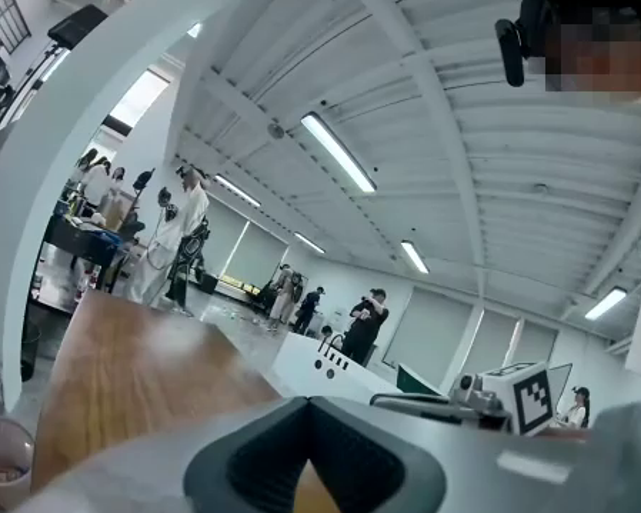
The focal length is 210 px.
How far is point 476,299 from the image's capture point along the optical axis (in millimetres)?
3703

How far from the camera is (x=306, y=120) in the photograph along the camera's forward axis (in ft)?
6.22

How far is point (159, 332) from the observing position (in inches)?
22.66

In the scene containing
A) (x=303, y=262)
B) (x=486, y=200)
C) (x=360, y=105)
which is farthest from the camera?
(x=303, y=262)

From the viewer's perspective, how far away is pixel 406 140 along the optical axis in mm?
2052

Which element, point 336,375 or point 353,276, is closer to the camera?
point 336,375

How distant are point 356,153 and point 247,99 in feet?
4.74

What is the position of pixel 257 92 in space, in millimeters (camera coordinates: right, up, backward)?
(-668, 1898, -2136)

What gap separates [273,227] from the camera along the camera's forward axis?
4746 mm

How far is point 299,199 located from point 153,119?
12.587 ft

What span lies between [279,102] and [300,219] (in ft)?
8.94

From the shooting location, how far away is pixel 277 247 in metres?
4.84

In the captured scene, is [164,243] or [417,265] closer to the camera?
[164,243]

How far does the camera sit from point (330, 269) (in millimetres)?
4791

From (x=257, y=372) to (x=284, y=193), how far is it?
4.18 meters

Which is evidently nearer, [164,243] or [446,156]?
[164,243]

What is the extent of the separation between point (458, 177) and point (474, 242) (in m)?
1.16

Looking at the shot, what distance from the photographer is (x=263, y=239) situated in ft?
15.58

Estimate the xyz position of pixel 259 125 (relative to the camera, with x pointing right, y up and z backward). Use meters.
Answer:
(-0.715, 1.628, -2.413)

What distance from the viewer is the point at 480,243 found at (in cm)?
262.6

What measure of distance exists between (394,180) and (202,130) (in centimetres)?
320.2

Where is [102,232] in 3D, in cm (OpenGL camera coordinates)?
(-134.1, 19.9, -97.0)

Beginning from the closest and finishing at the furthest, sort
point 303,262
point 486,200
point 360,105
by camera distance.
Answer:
point 360,105, point 486,200, point 303,262
